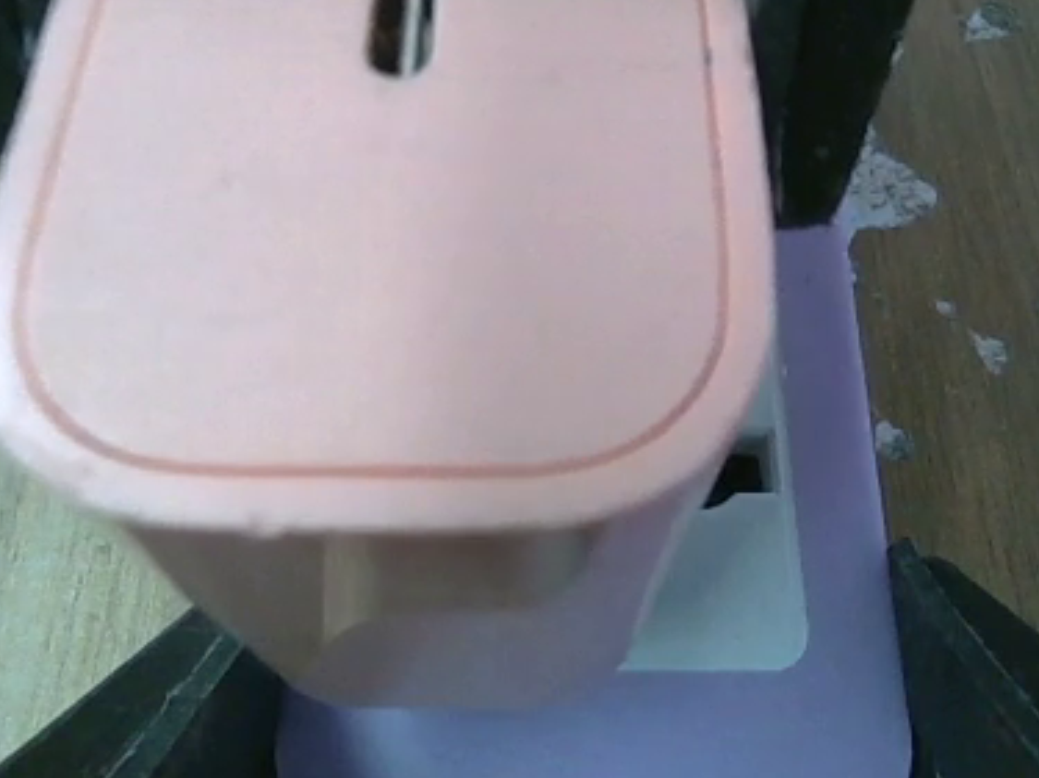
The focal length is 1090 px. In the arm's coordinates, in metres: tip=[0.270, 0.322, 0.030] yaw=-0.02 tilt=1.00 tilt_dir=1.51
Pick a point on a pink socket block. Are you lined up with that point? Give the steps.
Pink socket block: at (400, 350)
Going straight down, the gripper lands at: (591, 628)
Gap right in the image ≈ -0.010 m
Gap up in the image ≈ -0.005 m, ignoring height (the point only appears above the landing spot because of the viewpoint)
Image right, in the arm's axes = (cos(yaw), sin(yaw)) = (cos(-0.02), sin(-0.02)) = (1.000, -0.020)
Image up, in the arm's axes = (-sin(yaw), cos(yaw)) = (0.020, 1.000)
Move = gap right × image right + gap up × image up = -0.010 × (1.000, -0.020) + (-0.005) × (0.020, 1.000) = (-0.010, -0.005) m
Target = tip + move = (0.270, 0.322) + (-0.010, -0.005) = (0.260, 0.317) m
Length of the move = √((-0.010)² + (-0.005)²) = 0.011 m
Lined up (within 0.02 m)? 0.011 < 0.02, so yes
